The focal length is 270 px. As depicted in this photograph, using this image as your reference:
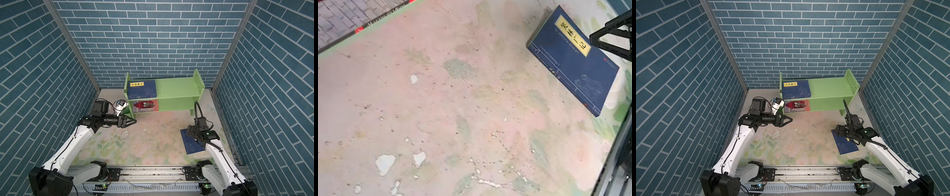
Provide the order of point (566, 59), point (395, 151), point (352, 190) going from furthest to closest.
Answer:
point (566, 59)
point (395, 151)
point (352, 190)

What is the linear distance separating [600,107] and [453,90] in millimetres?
285

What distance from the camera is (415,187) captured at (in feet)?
1.140

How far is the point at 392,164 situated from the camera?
34.7 cm

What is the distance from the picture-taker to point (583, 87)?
1.610 ft

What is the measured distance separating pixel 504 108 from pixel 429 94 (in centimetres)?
11.0

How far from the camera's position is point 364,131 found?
1.139 feet

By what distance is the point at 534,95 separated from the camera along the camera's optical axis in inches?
17.83

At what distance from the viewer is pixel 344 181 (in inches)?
12.87

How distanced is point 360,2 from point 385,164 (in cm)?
17.1

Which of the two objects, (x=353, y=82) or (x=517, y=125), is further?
(x=517, y=125)

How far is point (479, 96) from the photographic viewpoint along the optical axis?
41.4cm

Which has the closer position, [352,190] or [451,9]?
[352,190]

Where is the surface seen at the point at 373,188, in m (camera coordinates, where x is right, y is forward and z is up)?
(-0.098, 0.334, -0.084)

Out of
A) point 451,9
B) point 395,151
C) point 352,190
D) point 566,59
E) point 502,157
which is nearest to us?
point 352,190

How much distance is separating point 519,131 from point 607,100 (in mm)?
231

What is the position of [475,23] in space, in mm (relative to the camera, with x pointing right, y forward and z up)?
(4, 453, 114)

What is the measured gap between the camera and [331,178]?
12.76 inches

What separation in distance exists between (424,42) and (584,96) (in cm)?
28.9

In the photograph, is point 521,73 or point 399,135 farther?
point 521,73

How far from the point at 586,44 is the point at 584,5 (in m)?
0.130

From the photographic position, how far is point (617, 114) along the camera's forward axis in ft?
1.721

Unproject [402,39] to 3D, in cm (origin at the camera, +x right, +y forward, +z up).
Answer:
(-9.0, 39.7, 7.5)
